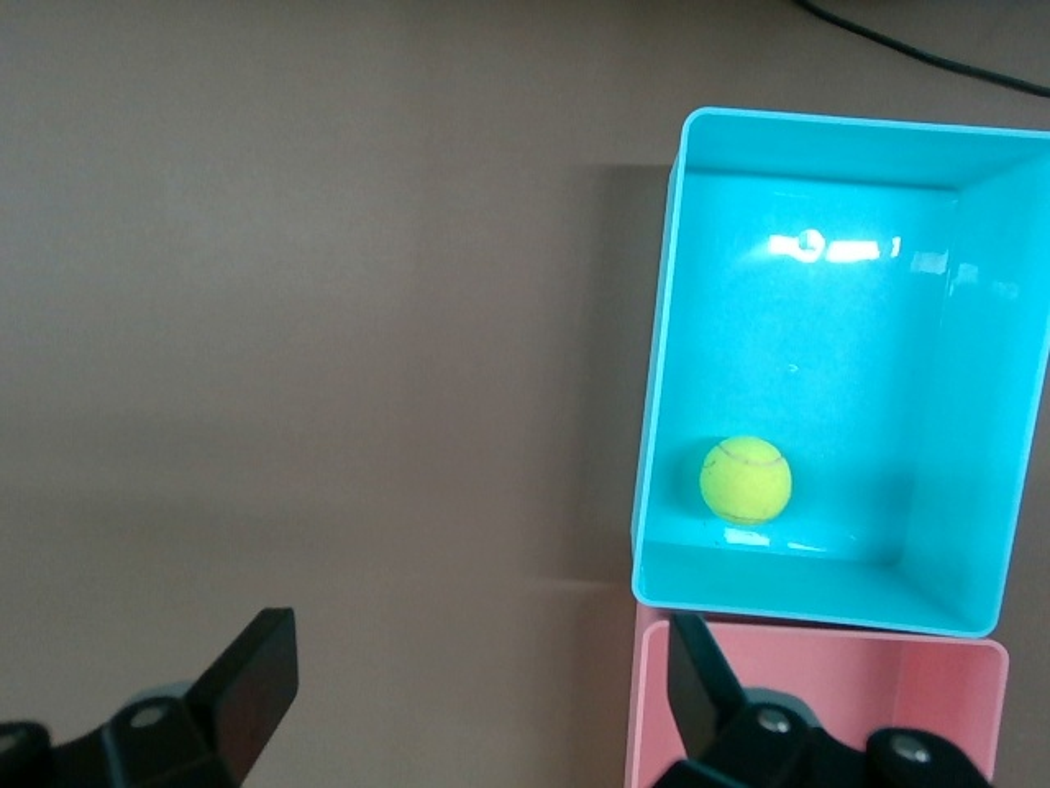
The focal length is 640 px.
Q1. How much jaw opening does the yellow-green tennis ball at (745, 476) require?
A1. approx. 0.064 m

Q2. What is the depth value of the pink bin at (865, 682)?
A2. approx. 0.517 m

